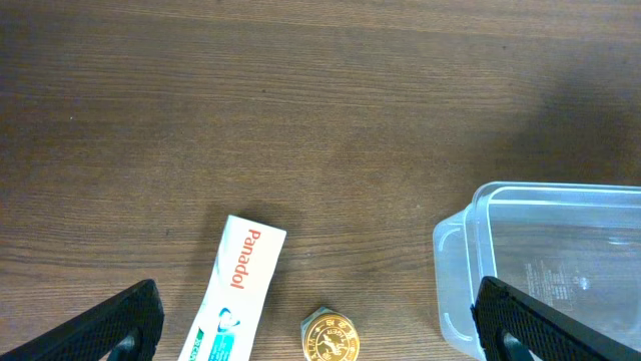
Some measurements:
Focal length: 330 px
### how far sideways is the white Panadol box @ (x=218, y=341) from the tool tip
A rough figure will do. Answer in a sentence.
In the left-right direction, the white Panadol box @ (x=218, y=341) is displaced from the claw by 0.08 m left.

### how far sideways is the container @ (x=546, y=236) from the tool tip
A rough figure will do. Answer in a sentence.
In the left-right direction, the container @ (x=546, y=236) is displaced from the claw by 0.23 m right.

### Along the gripper's own up/down axis, how far is the small gold-lidded jar @ (x=328, y=331) from the gripper's pointing line? A rough figure will do. Answer in a sentence.
The gripper's vertical error to the small gold-lidded jar @ (x=328, y=331), expressed in its own frame, is 0.12 m down.

### Is the white Panadol box @ (x=218, y=341) still farther away than 0.04 m along the line the tool tip is pointing? Reply YES or NO.
YES

### Given the gripper's current pointing direction, how far ahead of the fingertips is the small gold-lidded jar @ (x=328, y=331)? A rough figure will do. Answer in a sentence.
Along the tool axis, the small gold-lidded jar @ (x=328, y=331) sits beyond the tool tip by 0.09 m.

### Quick check: fingertips to the container @ (x=546, y=236), along the approach axis, how far? A rough figure will do. Answer in a sentence.
Ignoring sideways offset, the container @ (x=546, y=236) is ahead of the fingertips along the tool axis by 0.20 m.

